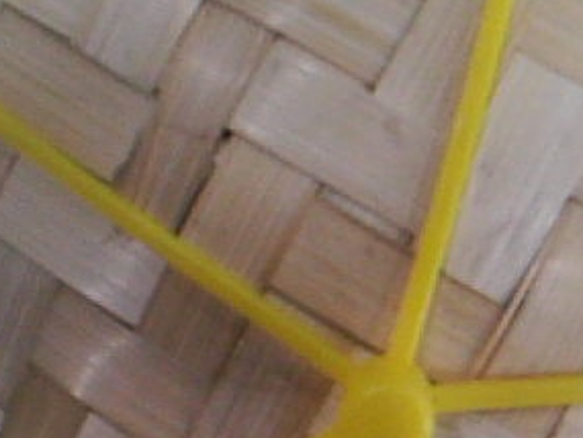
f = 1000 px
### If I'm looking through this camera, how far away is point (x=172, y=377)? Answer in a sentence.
The depth is 6.3 inches.

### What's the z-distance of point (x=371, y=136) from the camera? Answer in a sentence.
Its depth is about 6.1 inches.

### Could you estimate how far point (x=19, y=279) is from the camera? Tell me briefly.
Close to 6.7 inches.

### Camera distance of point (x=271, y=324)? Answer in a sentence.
I'd say 6.1 inches.

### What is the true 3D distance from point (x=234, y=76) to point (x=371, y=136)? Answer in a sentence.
The distance is about 0.9 inches.

